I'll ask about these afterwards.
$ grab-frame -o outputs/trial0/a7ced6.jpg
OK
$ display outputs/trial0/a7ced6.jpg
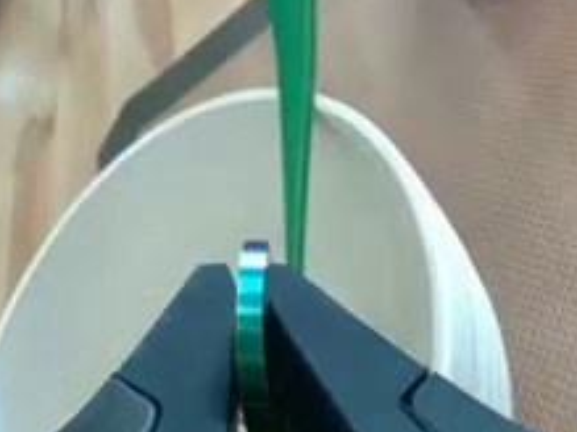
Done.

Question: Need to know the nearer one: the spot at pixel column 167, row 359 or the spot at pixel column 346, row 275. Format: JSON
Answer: {"estimate": "spot at pixel column 167, row 359"}

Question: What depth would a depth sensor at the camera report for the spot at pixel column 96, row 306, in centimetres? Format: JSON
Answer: {"estimate_cm": 25.0}

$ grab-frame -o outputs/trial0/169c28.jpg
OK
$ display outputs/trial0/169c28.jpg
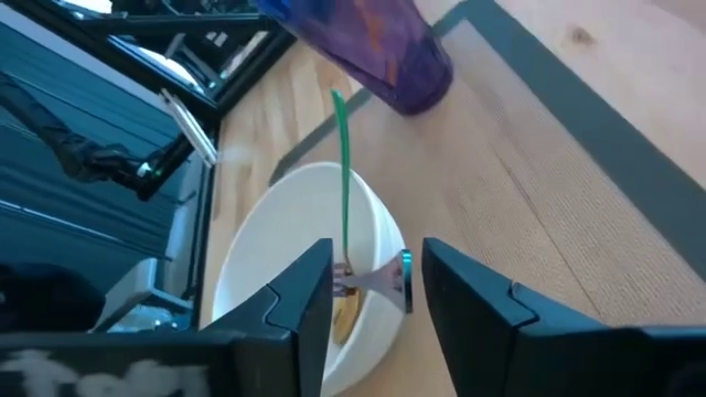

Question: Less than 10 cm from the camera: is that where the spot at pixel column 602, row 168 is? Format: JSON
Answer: {"estimate": false}

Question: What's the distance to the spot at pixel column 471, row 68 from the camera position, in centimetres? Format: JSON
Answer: {"estimate_cm": 28.6}

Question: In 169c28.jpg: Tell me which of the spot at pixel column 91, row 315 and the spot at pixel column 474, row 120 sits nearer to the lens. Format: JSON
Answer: {"estimate": "spot at pixel column 474, row 120"}

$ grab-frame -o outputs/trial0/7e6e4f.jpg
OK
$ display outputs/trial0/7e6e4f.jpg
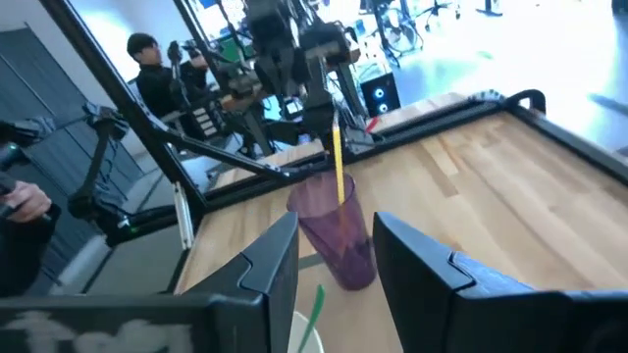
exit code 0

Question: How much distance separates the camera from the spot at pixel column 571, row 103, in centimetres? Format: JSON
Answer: {"estimate_cm": 191.8}

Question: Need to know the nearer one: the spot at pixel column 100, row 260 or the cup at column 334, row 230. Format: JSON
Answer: {"estimate": "cup at column 334, row 230"}

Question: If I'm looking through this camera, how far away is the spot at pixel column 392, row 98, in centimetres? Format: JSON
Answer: {"estimate_cm": 221.7}

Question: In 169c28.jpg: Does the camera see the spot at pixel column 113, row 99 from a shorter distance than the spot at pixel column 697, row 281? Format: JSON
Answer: {"estimate": false}

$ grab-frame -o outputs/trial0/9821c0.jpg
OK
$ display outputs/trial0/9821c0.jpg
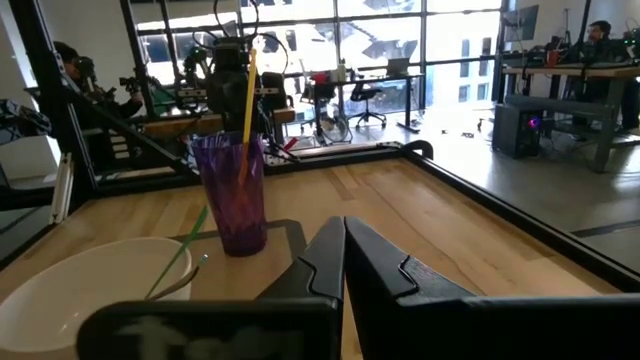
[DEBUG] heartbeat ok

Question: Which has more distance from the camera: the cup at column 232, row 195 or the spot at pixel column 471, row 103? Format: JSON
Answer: {"estimate": "spot at pixel column 471, row 103"}

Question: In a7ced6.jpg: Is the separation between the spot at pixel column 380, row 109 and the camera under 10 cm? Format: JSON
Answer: {"estimate": false}

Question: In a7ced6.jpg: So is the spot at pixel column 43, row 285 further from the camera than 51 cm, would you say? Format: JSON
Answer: {"estimate": false}

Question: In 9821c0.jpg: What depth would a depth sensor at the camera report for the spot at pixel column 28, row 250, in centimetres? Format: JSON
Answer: {"estimate_cm": 50.2}

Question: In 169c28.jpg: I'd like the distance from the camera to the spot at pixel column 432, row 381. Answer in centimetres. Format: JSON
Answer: {"estimate_cm": 20.4}

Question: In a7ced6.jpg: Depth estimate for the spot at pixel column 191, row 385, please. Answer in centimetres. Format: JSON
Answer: {"estimate_cm": 7.3}

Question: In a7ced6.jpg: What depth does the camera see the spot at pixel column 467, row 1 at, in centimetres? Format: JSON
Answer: {"estimate_cm": 28.5}

